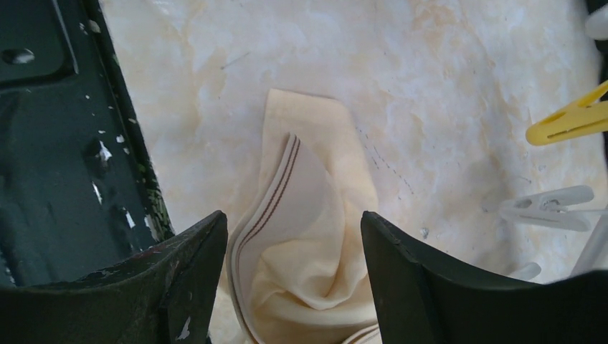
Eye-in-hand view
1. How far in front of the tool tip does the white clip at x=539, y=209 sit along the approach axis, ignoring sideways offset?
37 mm.
